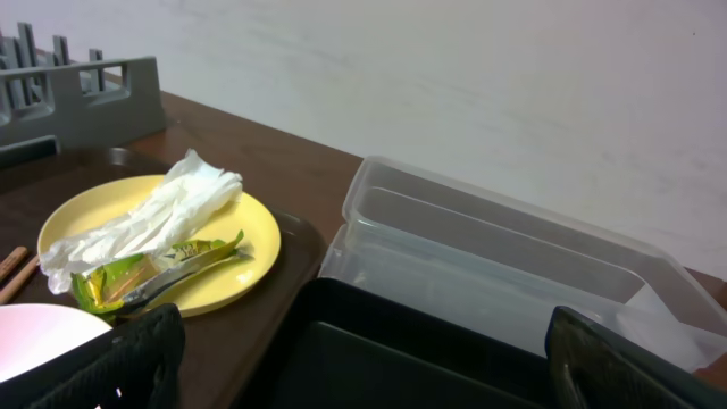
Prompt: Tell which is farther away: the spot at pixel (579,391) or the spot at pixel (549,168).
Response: the spot at pixel (549,168)

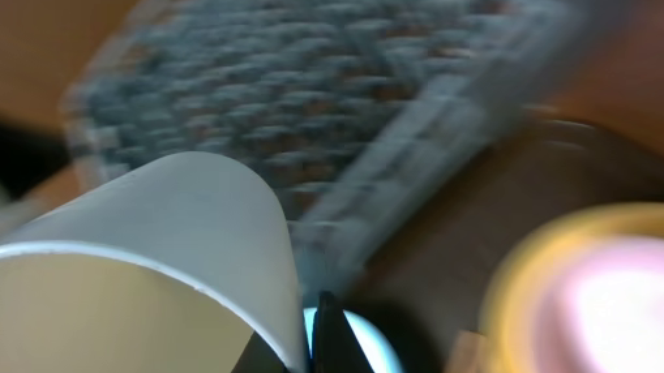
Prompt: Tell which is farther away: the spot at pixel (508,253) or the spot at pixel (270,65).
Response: the spot at pixel (270,65)

